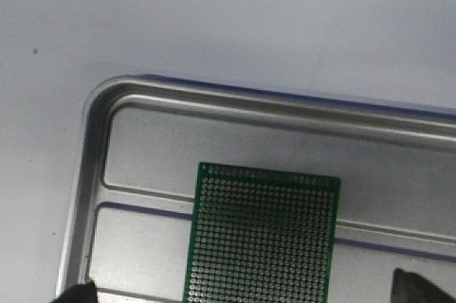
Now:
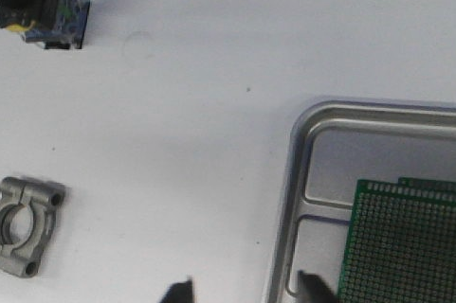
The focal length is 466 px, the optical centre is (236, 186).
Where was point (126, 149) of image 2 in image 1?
out of view
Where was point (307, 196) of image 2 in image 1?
[106, 181]
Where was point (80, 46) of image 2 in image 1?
out of view
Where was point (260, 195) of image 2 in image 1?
[54, 179]
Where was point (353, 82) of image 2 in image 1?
[154, 53]
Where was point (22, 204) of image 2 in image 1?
out of view
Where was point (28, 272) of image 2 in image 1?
out of view
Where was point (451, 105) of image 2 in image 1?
[251, 87]
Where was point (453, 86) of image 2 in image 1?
[254, 65]
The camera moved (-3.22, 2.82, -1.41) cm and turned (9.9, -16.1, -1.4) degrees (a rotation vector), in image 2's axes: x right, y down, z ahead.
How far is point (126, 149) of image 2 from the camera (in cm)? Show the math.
In image 1: out of view, so can't triangulate
Depth by eye ~ 26.4 cm
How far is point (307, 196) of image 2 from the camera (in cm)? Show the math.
In image 1: (106, 181)
Lens distortion: small
Corrected for the turn = (106, 181) rotated by (-9.9, 16.1, 1.4) degrees = (239, 260)
Disparity in x = 239 - 307 = -68 px
Pixels from centre = 239 - 236 = 3 px
Depth = (focal length * move right - pixels from centre * move ahead) / disparity = (466 * (-3.22) - 3 * (-1.41)) / (-68) = (-1500.52 - (-4.23)) / (-68) = -1496.29 / (-68) = 22.0 cm
